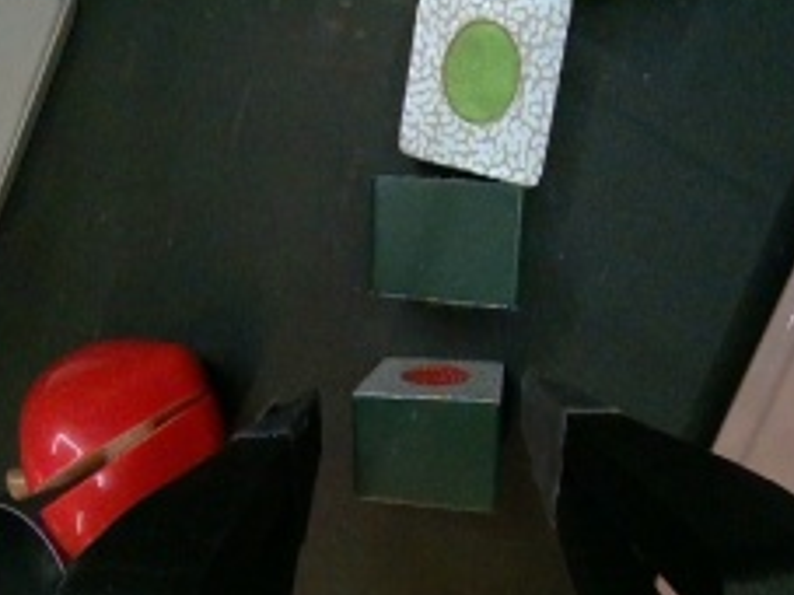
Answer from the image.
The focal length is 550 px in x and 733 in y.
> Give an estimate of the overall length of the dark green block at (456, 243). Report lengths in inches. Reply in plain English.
It measures roughly 1.4 inches.
